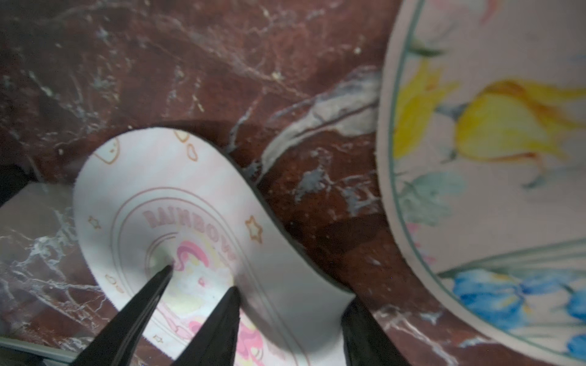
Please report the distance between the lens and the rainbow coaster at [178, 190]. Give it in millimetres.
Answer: 90 mm
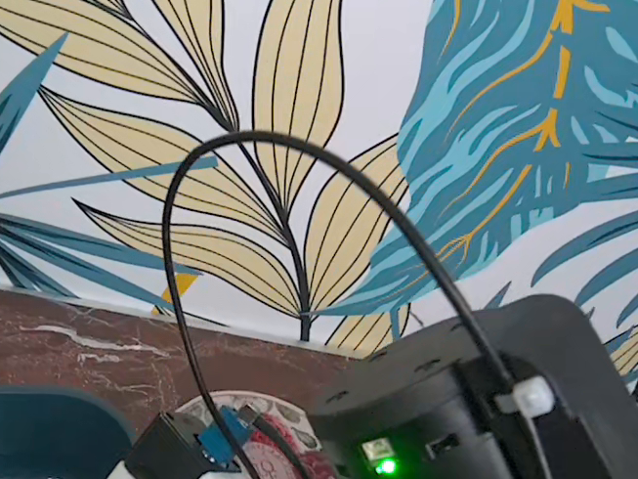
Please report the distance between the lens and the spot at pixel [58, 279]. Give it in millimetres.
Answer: 590 mm
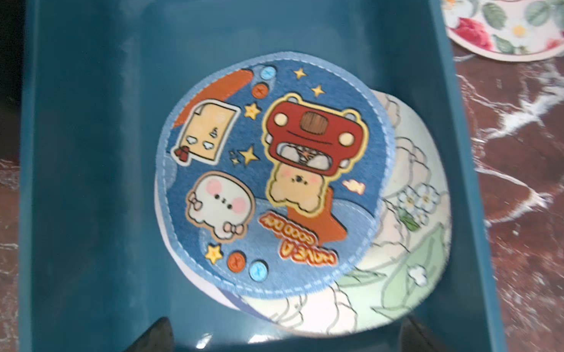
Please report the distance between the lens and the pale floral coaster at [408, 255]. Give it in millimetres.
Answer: 172 mm
